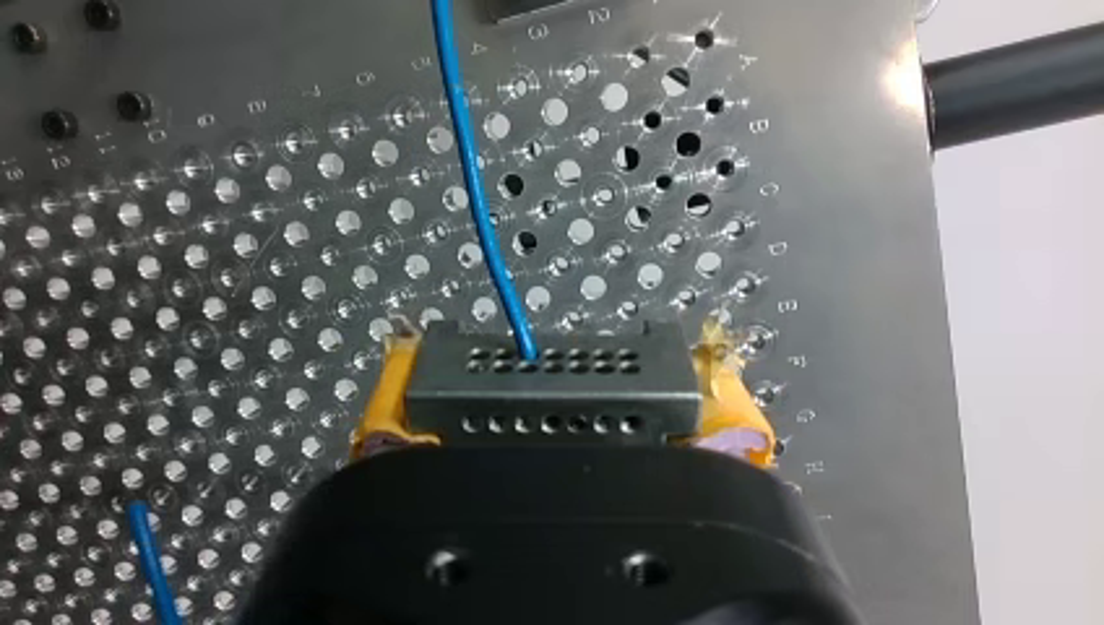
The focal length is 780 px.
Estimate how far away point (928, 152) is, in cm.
24.6
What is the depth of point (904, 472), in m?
0.27
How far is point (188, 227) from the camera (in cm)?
28.5
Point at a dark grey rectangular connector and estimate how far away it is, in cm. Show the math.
Location: (607, 389)
Endpoints: (410, 384), (696, 384)
Apparent size = 696 - 410 = 286 px
True size ~ 4.2 cm
Depth = focal length * true size / apparent size = 780 * 4.2 / 286 = 11.5 cm
